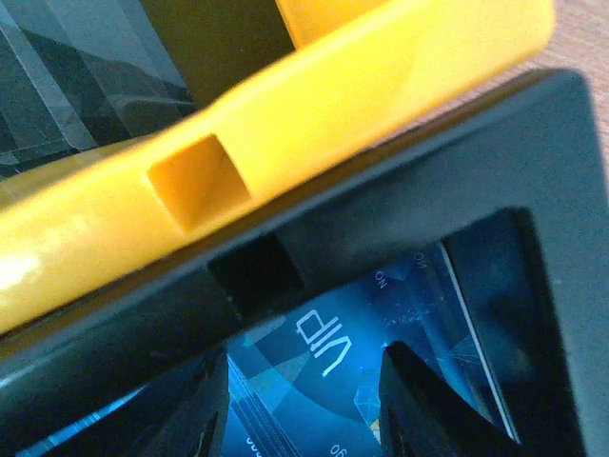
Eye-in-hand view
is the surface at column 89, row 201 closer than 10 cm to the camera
Yes.
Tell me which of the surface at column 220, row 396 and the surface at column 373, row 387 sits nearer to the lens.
The surface at column 220, row 396.
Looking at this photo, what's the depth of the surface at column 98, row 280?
About 4.7 cm.
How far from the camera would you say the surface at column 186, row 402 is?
About 6.5 cm.
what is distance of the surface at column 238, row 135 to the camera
About 4.3 cm.
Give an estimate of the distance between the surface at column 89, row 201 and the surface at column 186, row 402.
About 4.0 cm.
